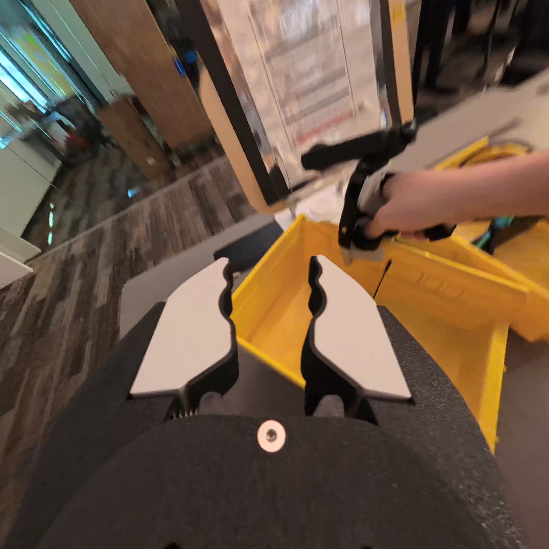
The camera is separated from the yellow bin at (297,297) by 16.2in.
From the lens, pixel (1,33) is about 163.7in away.
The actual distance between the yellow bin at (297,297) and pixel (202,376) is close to 13.9in.
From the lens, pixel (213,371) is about 2.6in away.
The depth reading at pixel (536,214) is 7.1in.
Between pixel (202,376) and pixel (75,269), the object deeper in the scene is pixel (75,269).
